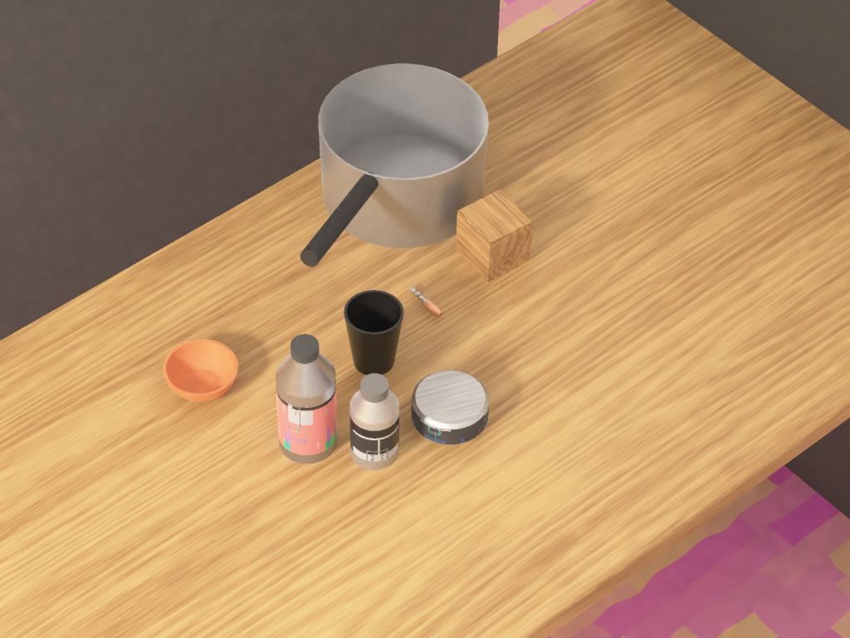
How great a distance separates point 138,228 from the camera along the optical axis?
3.180 meters

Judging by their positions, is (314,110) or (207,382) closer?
(207,382)

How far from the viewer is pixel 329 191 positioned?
2.782 meters

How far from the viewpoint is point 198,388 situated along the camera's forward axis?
8.611 feet

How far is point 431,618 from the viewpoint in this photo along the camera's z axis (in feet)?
7.957

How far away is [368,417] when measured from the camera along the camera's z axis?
2497 mm

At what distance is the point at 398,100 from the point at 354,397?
500 mm

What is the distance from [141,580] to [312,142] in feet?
3.385

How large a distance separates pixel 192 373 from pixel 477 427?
0.330 metres

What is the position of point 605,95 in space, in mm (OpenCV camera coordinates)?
(227, -282, 2967)

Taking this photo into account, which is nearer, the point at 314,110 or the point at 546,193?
the point at 546,193

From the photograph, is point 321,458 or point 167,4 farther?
point 167,4

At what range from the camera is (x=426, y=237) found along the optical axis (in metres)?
2.773

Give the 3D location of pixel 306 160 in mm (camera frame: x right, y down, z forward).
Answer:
(-168, -225, 3348)

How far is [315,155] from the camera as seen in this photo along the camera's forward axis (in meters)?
3.355

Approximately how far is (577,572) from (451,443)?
21.3 cm

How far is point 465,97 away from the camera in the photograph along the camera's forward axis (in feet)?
9.246
